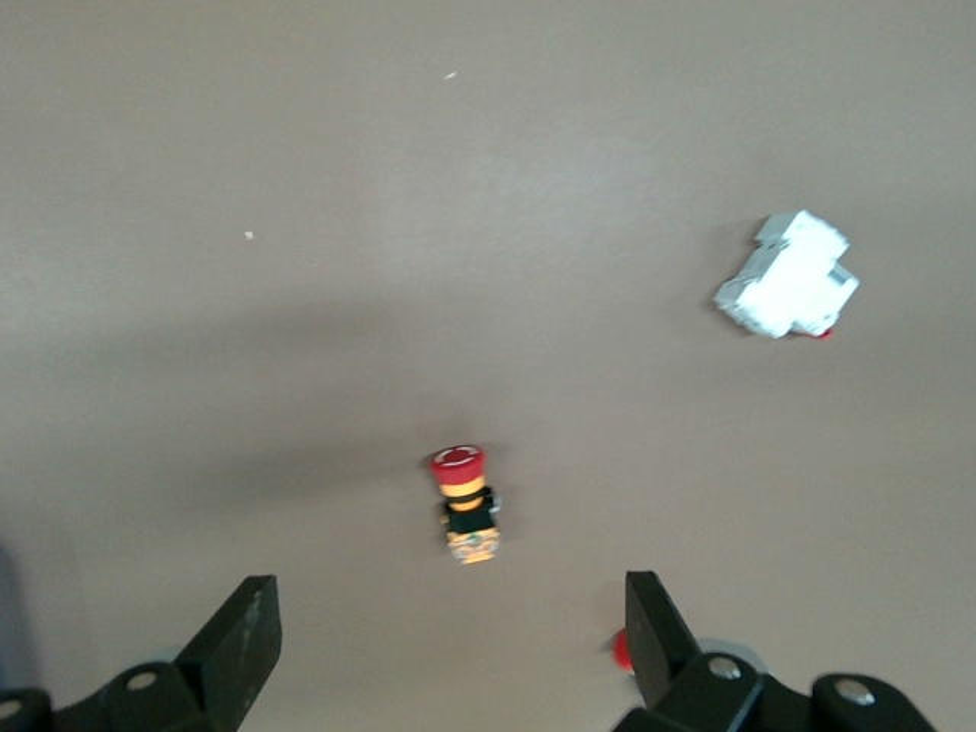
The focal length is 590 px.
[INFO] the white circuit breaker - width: 69 mm.
